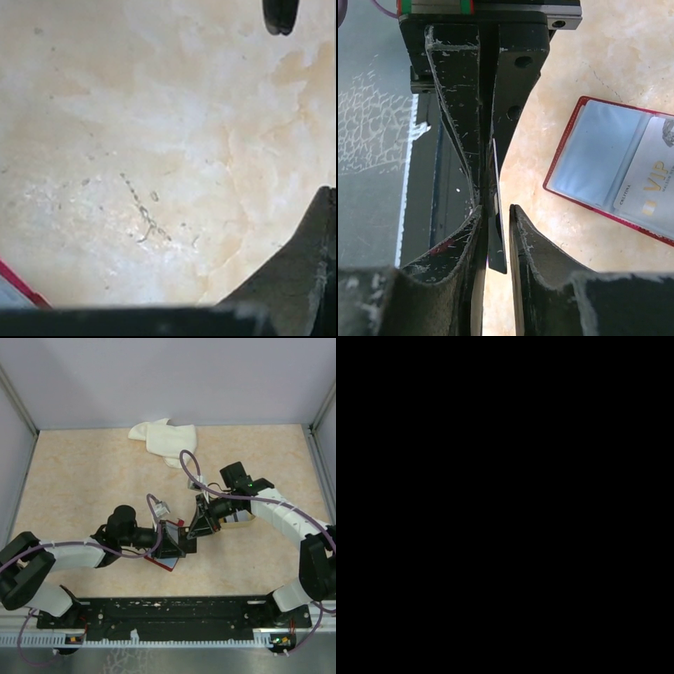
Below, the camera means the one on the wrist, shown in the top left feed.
Where along the depth axis is the spot at pixel (289, 98), counting from the camera? Measure in cm.
Answer:
30 cm
Let me know the depth of the spot at pixel (160, 172). Measure in cm.
Answer:
26 cm
Guess how far the spot at pixel (27, 96) is from the lens. Measure in cm.
Answer:
25 cm
Quick one: depth of the spot at pixel (237, 198)? Measure in cm.
Answer:
27 cm
Which of the spot at pixel (193, 318) and the spot at pixel (256, 169) is at the front, depth-wise?
Answer:
The spot at pixel (193, 318)
So how far away from us is the spot at pixel (168, 213) in this picture? Measure in cm.
Answer:
26 cm
